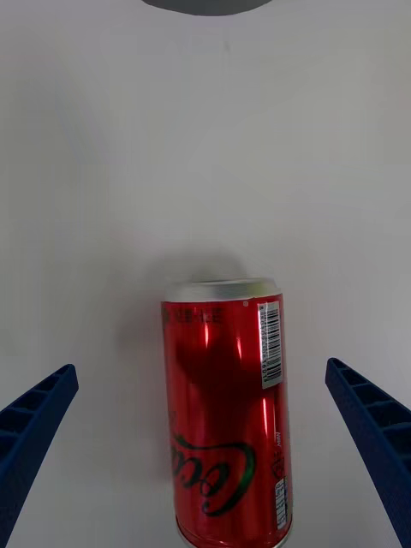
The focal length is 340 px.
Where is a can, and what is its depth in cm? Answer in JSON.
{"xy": [227, 411], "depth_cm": 12.6}
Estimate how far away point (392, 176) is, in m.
0.198
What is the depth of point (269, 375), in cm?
12.9
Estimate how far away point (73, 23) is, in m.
0.162
